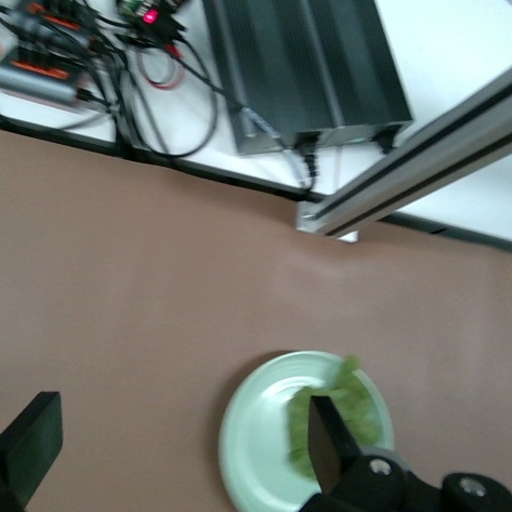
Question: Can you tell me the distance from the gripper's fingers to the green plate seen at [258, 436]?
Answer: Roughly 33.2 centimeters

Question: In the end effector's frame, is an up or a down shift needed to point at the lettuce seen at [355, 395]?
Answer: Down

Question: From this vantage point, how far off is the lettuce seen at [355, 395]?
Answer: Roughly 48.5 centimeters

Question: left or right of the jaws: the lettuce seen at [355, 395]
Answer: Right

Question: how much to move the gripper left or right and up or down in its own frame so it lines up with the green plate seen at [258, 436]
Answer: Right by 6.0 centimeters, down by 16.2 centimeters

